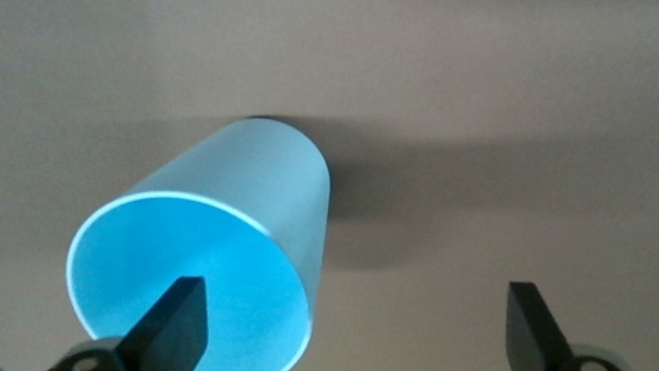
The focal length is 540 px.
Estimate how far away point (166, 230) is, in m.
0.214
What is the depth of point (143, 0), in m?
0.215
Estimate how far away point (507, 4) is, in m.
0.210
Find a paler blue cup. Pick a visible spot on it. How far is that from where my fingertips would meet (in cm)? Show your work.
Where the fingertips would meet: pixel (356, 312), depth ≈ 16.4 cm
Paler blue cup: pixel (252, 256), depth ≈ 23.3 cm
Ahead = object depth - fingertip depth = 23.3 - 16.4 = 6.9 cm
Right of the fingertips ≈ -5.0 cm
Down from the fingertips ≈ 0.2 cm
Total distance = √(ahead² + right² + down²) = √(6.9² + (-5.0)² + 0.2²) = 8.5 cm
